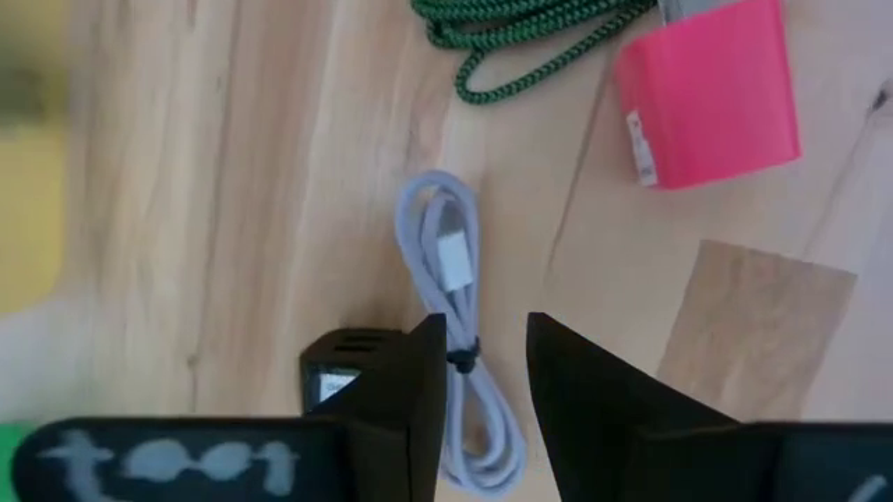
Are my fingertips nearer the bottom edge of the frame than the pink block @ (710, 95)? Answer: Yes
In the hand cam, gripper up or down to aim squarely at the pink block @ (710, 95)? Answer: Up
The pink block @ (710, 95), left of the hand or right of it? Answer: Right
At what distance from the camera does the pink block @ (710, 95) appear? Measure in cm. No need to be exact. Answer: 10 centimetres
